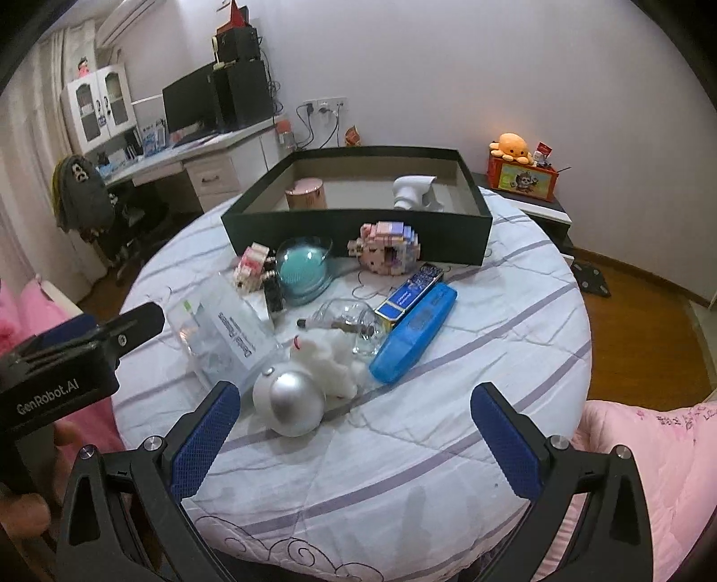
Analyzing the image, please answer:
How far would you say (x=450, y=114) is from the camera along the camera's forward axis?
40.87 inches

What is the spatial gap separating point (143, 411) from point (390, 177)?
1.468 feet

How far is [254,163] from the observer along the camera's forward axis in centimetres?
112.8

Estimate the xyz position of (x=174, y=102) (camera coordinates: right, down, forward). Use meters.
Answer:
(-1.103, -1.257, 1.073)

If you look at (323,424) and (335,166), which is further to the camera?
(335,166)

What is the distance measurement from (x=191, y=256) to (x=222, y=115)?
3.821 ft

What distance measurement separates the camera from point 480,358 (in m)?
0.182

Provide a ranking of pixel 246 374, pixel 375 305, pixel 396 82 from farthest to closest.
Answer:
pixel 396 82 > pixel 375 305 > pixel 246 374

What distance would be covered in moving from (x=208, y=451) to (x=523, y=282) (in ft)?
0.896

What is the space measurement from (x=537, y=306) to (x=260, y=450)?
0.810 feet

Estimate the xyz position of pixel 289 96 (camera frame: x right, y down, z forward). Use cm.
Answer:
(-34.8, -113.6, 115.0)

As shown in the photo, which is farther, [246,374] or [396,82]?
[396,82]

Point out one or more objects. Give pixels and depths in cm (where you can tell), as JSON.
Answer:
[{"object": "blue case", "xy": [414, 334], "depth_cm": 18.9}, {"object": "white-and-silver toy", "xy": [291, 395], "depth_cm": 14.6}, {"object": "orange plush", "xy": [511, 146], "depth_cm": 89.4}, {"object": "pink round tin", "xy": [306, 193], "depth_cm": 28.1}, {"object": "dark open box", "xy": [353, 233], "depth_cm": 25.5}, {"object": "clear plastic case", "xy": [223, 336]}]

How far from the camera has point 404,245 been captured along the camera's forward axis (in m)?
0.225

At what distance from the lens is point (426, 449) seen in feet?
0.470

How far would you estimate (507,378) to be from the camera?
0.549 ft

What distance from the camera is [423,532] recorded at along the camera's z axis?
11.0 centimetres

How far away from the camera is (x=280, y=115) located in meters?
1.200
